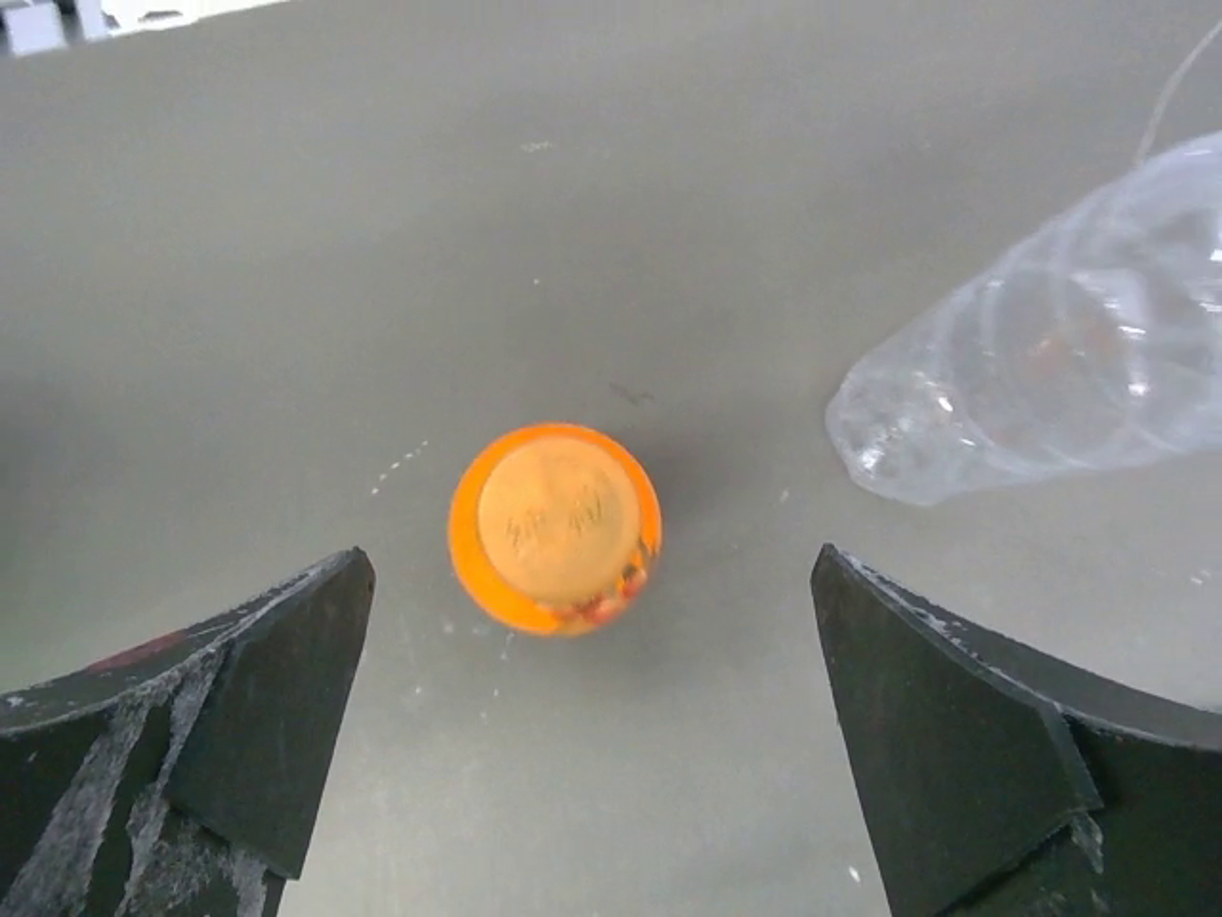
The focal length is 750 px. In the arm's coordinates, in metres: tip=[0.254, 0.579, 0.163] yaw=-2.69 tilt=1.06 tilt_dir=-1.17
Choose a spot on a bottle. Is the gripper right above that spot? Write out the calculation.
Bottle: at (1072, 362)
Where the gripper would land: (585, 570)
Gap right in the picture ≈ 0.109 m
Gap up in the picture ≈ 0.047 m
Picture right, in the arm's axes = (cos(yaw), sin(yaw)) = (cos(-2.69), sin(-2.69)) = (-0.900, -0.436)
Picture up, in the arm's axes = (-sin(yaw), cos(yaw)) = (0.436, -0.900)
Move = gap right × picture right + gap up × picture up = 0.109 × (-0.900, -0.436) + 0.047 × (0.436, -0.900) = (-0.078, -0.090) m
New position = tip + move = (0.254, 0.579) + (-0.078, -0.090) = (0.176, 0.489) m
Length of the move = √((-0.078)² + (-0.090)²) = 0.119 m
Lined up (within 0.02 m)? 0.119 ≥ 0.02, so no
